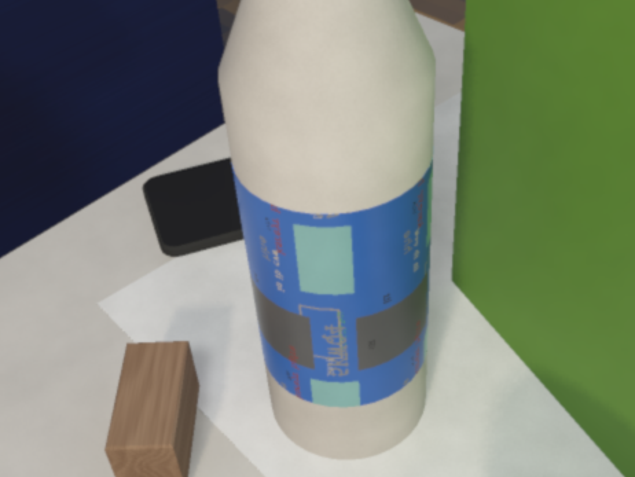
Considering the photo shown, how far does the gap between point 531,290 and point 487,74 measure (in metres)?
0.102

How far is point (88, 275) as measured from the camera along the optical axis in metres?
0.520

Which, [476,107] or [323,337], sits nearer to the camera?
[323,337]

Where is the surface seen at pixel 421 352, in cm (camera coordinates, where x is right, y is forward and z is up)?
(4.5, 39.6, -5.0)

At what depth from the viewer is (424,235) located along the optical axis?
35.0 cm

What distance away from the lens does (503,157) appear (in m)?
0.402

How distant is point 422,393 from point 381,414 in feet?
0.102

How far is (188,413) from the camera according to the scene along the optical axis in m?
0.423

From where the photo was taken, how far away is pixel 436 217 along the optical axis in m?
0.537

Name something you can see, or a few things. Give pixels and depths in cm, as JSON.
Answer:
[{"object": "block", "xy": [154, 418], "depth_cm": 39.7}]

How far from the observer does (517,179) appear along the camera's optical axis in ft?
1.303

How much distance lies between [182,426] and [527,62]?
8.47 inches

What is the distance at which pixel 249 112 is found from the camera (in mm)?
300

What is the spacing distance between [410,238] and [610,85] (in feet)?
0.292

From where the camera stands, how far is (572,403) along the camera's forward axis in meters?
0.421

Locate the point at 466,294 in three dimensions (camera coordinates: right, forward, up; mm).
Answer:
(80, 486, -30)

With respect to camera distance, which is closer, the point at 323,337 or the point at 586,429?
the point at 323,337
